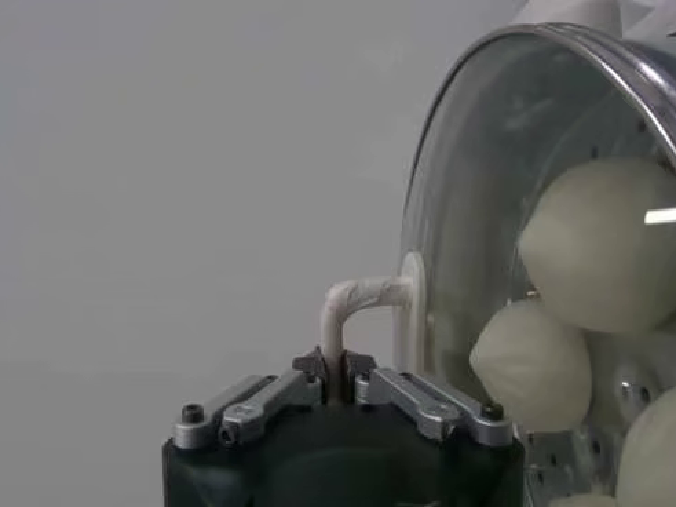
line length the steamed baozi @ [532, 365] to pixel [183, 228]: 42.8 cm.
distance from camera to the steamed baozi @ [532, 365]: 23.3 cm.
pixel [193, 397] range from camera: 53.7 cm.
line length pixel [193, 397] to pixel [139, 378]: 6.9 cm.
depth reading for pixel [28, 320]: 52.0 cm.
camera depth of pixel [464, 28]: 57.1 cm.
